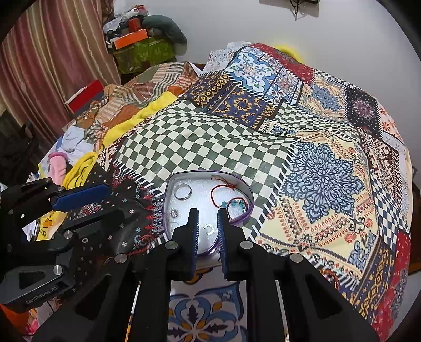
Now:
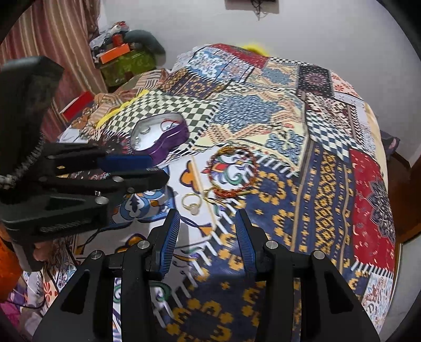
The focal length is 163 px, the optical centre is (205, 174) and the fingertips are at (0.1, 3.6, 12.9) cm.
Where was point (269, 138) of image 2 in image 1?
[353, 249]
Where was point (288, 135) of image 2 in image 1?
[367, 238]
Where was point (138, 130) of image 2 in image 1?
[173, 193]
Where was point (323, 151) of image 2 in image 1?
[383, 249]
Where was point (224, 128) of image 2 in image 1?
[298, 208]
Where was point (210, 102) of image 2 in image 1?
[275, 148]
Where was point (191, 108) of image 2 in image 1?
[250, 157]
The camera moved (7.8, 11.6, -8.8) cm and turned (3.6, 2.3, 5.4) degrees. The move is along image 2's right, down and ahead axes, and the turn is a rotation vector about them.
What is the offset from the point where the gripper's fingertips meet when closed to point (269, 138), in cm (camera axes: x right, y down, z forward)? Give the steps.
Same point in image 1: (353, 249)
Lens distortion: too large to triangulate
Estimated depth ≈ 19.3 cm
Right of the camera ≈ 8.3 cm
Down from the camera ≈ -4.5 cm
From the fingertips = (right, down, depth) - fingertips = (8.3, -4.5, 19.3) - (0.1, 3.6, 12.9) = (8.2, -8.1, 6.4) cm
Between the fingers? no
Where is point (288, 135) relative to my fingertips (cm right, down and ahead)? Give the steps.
Same point in image 1: (367, 238)
Lens distortion: too large to triangulate
Estimated depth ≈ 19.5 cm
Right of the camera ≈ 11.3 cm
Down from the camera ≈ -5.3 cm
From the fingertips = (right, down, depth) - fingertips = (11.3, -5.3, 19.5) - (0.1, 3.6, 12.9) = (11.2, -8.9, 6.6) cm
Between the fingers? no
